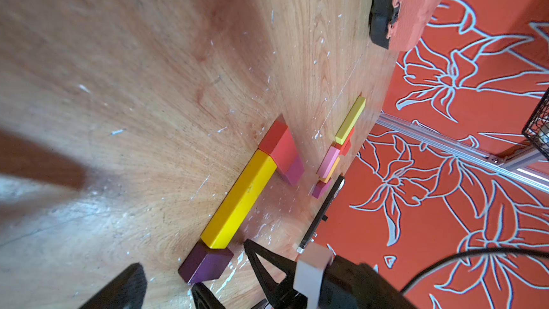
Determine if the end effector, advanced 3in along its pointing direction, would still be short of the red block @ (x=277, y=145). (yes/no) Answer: Yes.
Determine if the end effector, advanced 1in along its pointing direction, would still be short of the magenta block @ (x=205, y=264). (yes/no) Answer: Yes.
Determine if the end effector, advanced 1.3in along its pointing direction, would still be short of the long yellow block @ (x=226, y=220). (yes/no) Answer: Yes.
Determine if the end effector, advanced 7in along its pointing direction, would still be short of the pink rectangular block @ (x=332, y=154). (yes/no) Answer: Yes.
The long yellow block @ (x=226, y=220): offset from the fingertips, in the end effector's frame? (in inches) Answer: 0.7 to the left, then 1.7 down, then 3.1 forward
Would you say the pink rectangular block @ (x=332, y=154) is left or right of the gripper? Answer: right
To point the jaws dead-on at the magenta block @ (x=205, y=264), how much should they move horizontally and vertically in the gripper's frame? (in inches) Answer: 1.4 to the left, then 3.0 down
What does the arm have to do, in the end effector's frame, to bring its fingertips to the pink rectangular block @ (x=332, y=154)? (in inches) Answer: 6.4 to the right, then 4.0 down, then 12.0 forward
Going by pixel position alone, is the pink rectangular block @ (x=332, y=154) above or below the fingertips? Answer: Above.
